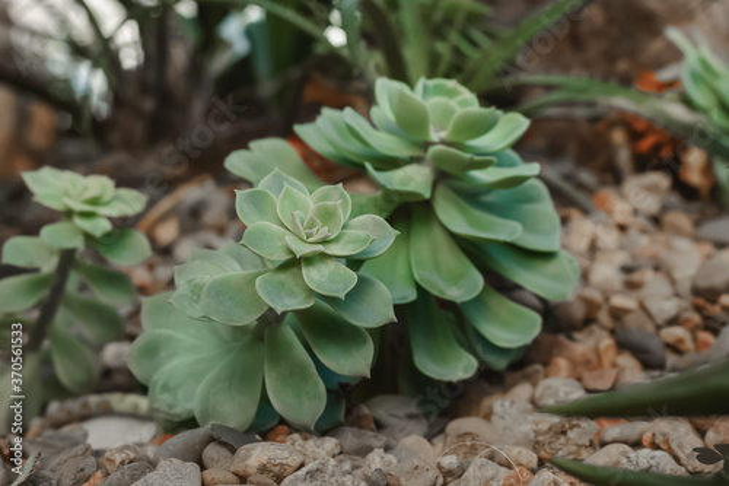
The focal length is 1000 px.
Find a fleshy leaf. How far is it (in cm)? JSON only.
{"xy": [292, 378], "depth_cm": 55.8}
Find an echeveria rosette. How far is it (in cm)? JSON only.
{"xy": [454, 210], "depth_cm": 62.8}
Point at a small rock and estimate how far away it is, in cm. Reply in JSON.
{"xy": [266, 460], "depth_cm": 52.2}
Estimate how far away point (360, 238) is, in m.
0.53
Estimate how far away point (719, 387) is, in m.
0.41
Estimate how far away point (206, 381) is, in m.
0.57
